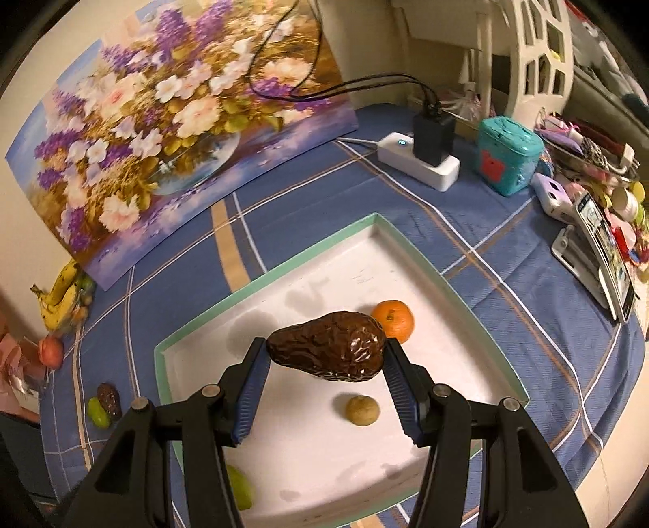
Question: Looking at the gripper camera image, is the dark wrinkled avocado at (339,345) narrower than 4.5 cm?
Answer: yes

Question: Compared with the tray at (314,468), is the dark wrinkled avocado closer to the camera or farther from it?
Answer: closer

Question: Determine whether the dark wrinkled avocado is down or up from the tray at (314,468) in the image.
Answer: up

